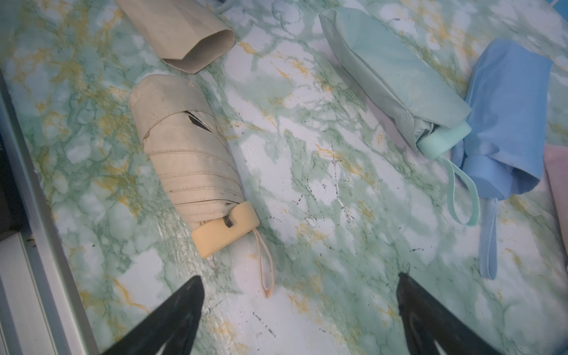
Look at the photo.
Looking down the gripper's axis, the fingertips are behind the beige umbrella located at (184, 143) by 3.7 inches.
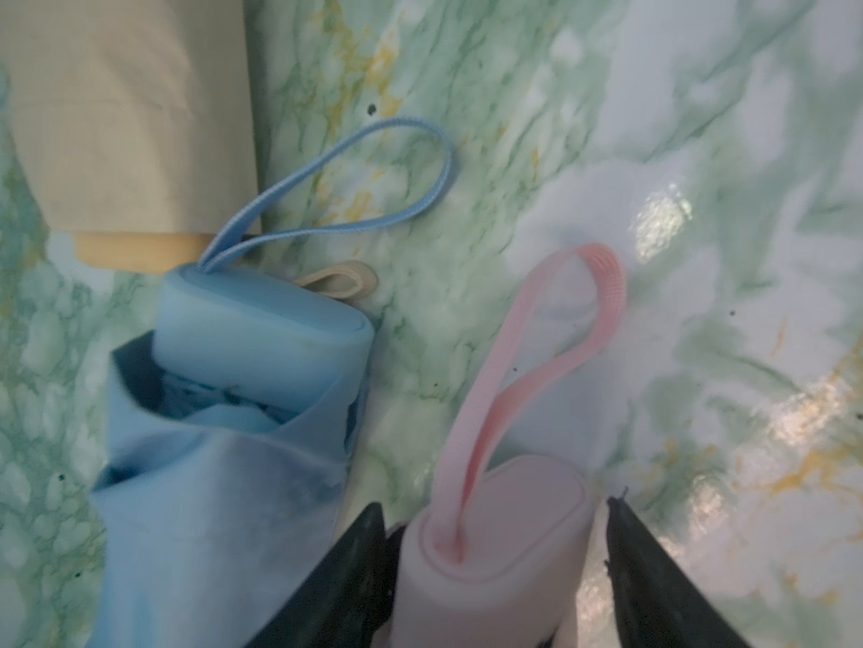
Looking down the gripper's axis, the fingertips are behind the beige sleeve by 1.6 inches.
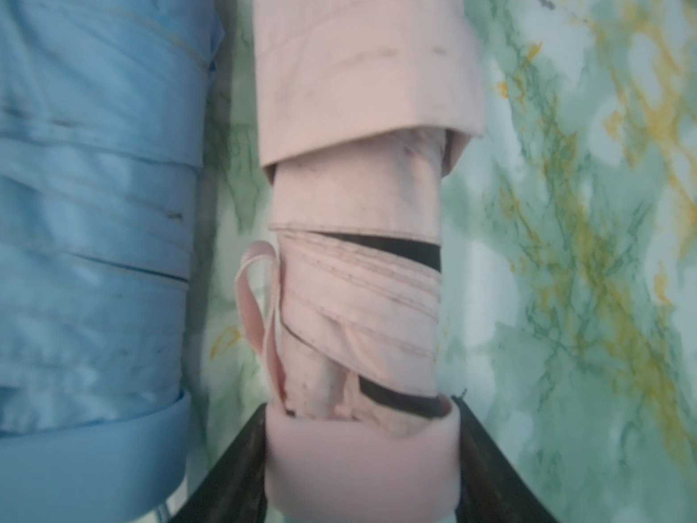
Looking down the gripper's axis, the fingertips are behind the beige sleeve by 0.6 inches.
